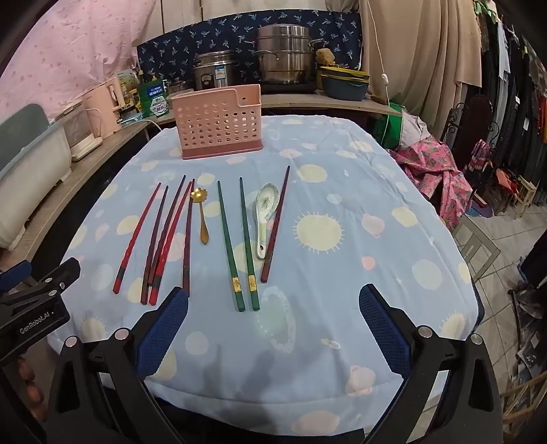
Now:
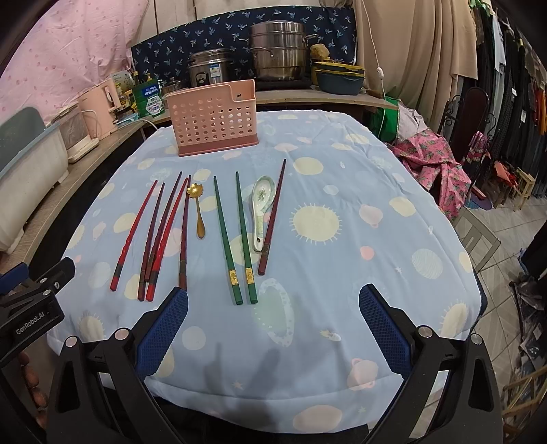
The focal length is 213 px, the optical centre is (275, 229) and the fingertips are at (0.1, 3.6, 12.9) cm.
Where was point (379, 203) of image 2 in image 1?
[382, 213]
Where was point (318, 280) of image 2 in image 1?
[320, 289]
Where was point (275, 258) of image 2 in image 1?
[277, 266]
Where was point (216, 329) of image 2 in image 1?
[218, 333]
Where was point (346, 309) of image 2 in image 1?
[347, 319]
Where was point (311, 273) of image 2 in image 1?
[313, 282]
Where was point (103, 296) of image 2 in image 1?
[105, 298]
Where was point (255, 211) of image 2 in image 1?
[259, 219]
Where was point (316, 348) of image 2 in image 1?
[315, 355]
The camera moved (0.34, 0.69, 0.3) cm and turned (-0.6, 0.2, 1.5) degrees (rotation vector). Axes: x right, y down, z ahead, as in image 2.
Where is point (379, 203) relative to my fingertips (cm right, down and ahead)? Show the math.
Same point in image 1: (382, 213)
Lens distortion: small
Corrected for the turn = (382, 213) rotated by (0.6, -0.2, -1.5) degrees = (381, 208)
Shift in y = 208 − 203 = 5 px, too small to triangulate
Estimated depth ≈ 29.5 cm
Right of the camera ≈ 16.0 cm
Down from the camera ≈ -4.0 cm
From the fingertips = (right, down, depth) − fingertips = (16.0, -4.0, 29.5) − (0.1, 3.6, 12.9) = (15.9, -7.6, 16.6) cm
Would the fingertips close on that exact spot? no
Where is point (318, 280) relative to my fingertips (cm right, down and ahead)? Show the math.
Same point in image 1: (320, 289)
Lens distortion: small
Corrected for the turn = (320, 289) rotated by (0.6, -0.2, -1.5) degrees = (321, 285)
Shift in y = 285 − 280 = 5 px, too small to triangulate
Estimated depth ≈ 21.7 cm
Right of the camera ≈ 4.6 cm
Down from the camera ≈ 5.3 cm
From the fingertips = (right, down, depth) − fingertips = (4.6, 5.3, 21.7) − (0.1, 3.6, 12.9) = (4.5, 1.7, 8.8) cm
Would the fingertips close on that exact spot? no
